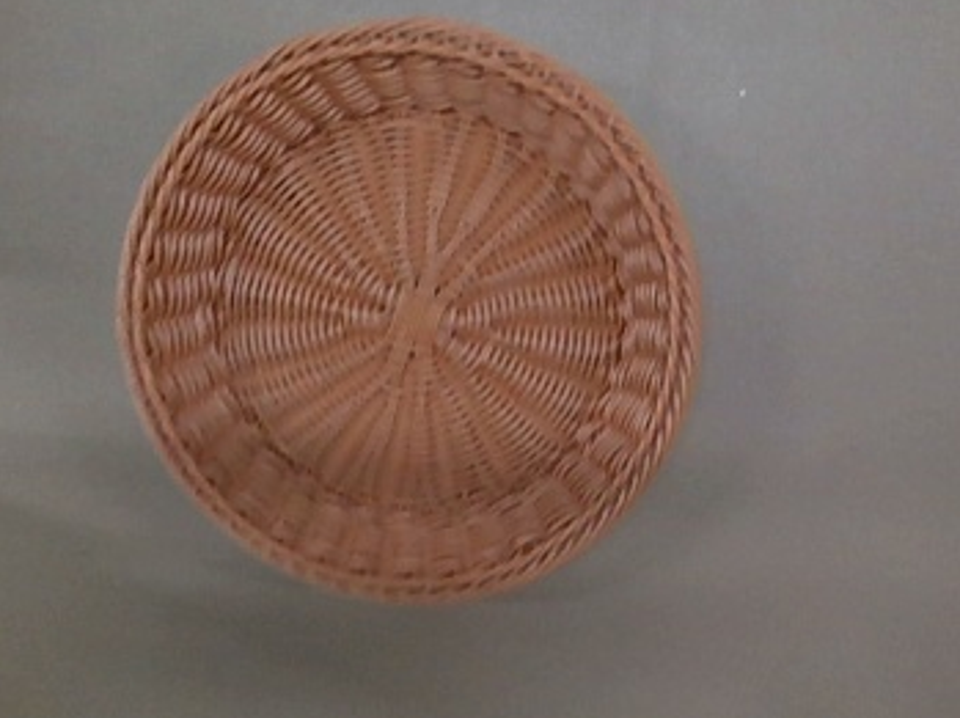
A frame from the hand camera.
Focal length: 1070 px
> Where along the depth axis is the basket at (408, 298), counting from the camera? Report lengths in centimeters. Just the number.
58.1
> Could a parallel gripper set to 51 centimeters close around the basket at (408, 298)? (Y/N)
Y
